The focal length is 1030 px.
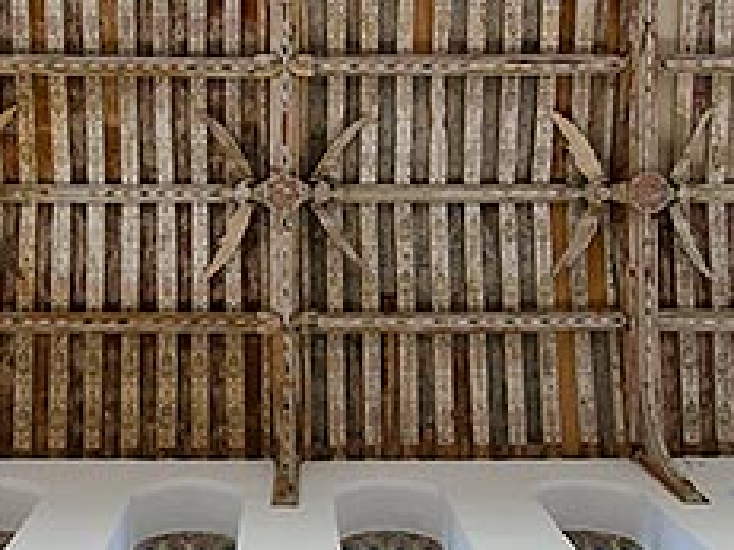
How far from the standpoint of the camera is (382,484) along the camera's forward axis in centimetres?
865

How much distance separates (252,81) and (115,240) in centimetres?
192

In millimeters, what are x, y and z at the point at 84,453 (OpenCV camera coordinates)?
(-2560, 1584, 9260)

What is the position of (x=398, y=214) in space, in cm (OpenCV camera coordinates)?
(27, -57, 949)

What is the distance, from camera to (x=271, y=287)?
9.01m

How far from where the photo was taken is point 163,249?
929 centimetres

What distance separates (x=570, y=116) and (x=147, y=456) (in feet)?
16.0

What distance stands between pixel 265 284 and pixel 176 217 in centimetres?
102

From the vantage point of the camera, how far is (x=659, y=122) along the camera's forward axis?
9536mm

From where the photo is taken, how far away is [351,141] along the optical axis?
363 inches

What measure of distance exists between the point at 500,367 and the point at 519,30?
303 centimetres

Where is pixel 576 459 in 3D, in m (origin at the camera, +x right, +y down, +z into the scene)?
(1.81, 1.59, 9.44)

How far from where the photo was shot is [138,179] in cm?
931

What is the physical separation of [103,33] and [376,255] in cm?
318

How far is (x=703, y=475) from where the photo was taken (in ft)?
30.2

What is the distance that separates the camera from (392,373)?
9464 mm

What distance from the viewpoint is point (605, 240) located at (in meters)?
9.59

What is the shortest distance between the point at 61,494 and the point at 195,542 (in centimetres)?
115
